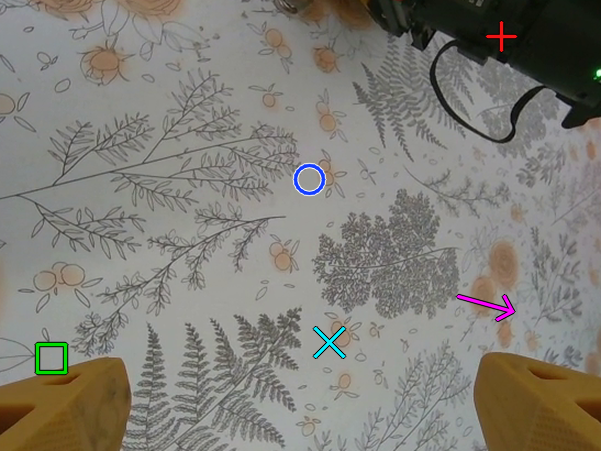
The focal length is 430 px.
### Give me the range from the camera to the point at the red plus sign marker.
218 mm

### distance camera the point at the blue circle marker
261 mm

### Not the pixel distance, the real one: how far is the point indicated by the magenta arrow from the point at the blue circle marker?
218 mm

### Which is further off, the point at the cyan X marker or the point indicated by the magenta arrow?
The point indicated by the magenta arrow

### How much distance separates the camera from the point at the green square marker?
175 mm

